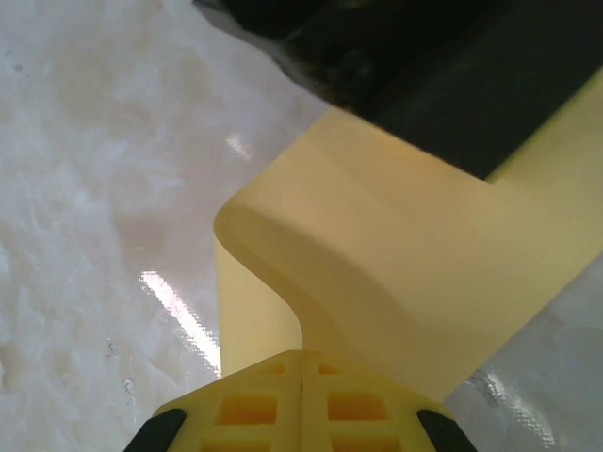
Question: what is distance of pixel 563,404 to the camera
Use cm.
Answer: 11.3 centimetres

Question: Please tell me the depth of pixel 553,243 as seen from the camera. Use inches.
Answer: 4.6 inches

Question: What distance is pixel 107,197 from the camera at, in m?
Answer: 0.152 metres

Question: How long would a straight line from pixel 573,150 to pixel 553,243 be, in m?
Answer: 0.031 metres

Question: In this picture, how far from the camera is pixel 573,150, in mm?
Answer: 119 millimetres

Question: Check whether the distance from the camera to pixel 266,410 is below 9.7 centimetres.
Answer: yes

